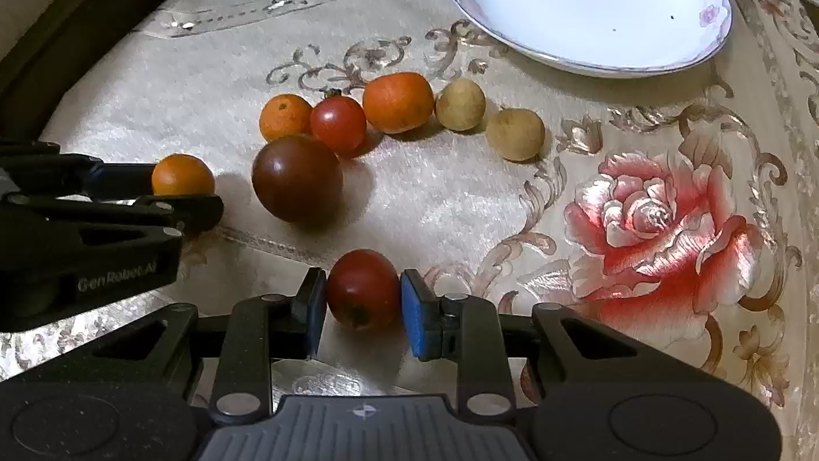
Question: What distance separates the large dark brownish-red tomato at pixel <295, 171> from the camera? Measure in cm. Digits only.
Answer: 17.4

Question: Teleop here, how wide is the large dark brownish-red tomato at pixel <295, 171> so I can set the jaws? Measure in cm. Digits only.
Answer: 4.0

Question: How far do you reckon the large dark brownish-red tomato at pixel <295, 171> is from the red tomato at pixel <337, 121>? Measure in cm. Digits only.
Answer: 3.9

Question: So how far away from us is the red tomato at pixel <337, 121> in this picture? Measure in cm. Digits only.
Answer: 20.2

